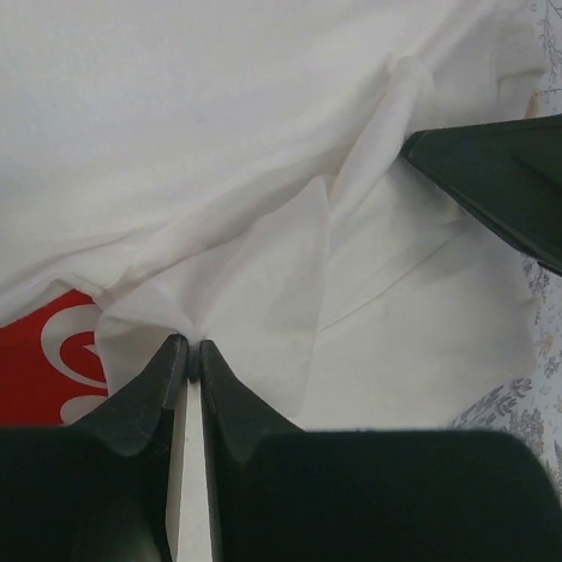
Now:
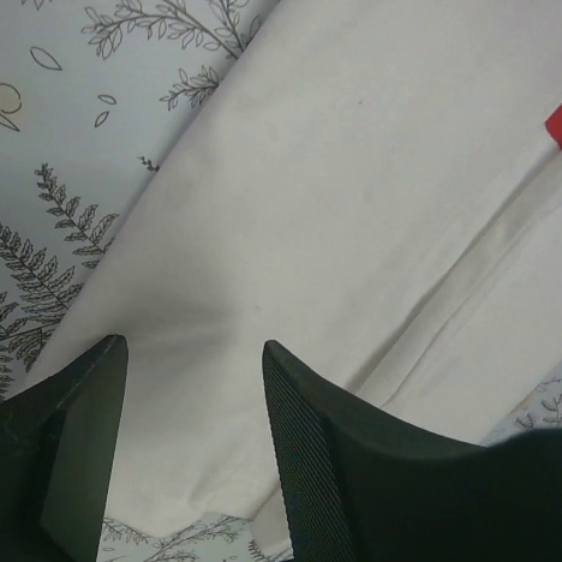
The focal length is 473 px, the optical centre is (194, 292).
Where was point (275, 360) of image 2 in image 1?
on the gripper
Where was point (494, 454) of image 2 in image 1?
on the gripper
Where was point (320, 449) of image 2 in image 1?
on the gripper
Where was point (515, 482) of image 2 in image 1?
on the gripper
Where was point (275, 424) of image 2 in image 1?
on the gripper
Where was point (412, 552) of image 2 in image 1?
on the gripper
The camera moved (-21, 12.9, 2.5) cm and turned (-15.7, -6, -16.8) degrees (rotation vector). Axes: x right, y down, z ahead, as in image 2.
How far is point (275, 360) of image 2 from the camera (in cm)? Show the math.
In image 1: it moves with the camera, so can't triangulate
Estimated depth ≈ 12.1 cm
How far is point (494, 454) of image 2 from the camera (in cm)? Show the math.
In image 1: it moves with the camera, so can't triangulate
Estimated depth ≈ 3.8 cm
